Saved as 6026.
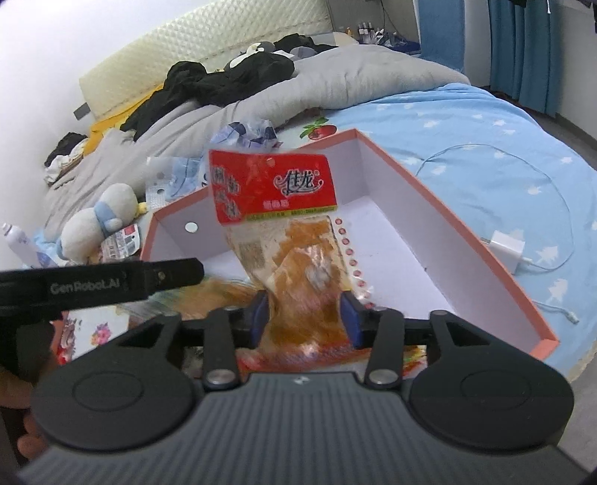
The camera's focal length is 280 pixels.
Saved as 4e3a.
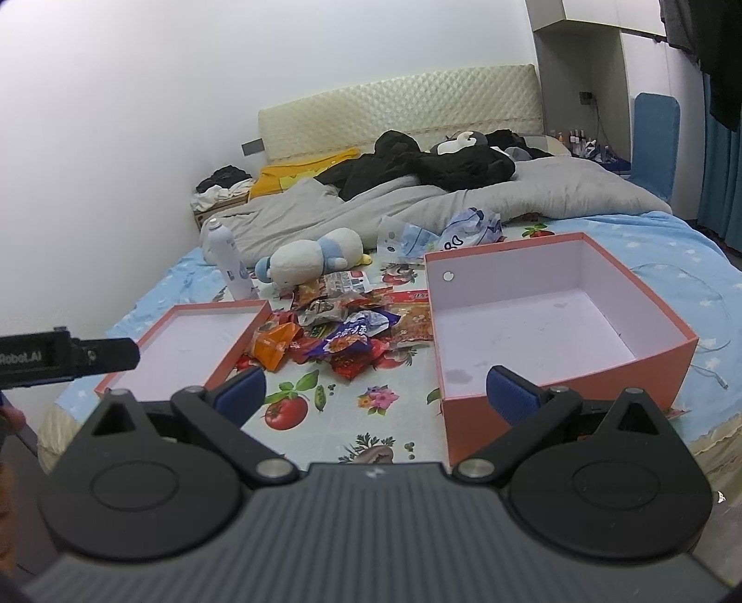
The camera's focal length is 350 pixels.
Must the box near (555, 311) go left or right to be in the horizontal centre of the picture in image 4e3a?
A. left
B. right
A. left
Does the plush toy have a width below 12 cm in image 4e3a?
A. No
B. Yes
B. Yes
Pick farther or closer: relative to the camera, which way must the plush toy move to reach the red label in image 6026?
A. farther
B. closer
B. closer
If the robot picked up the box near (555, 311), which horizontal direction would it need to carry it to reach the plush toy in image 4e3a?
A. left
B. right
A. left
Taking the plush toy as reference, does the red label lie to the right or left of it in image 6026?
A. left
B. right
B. right
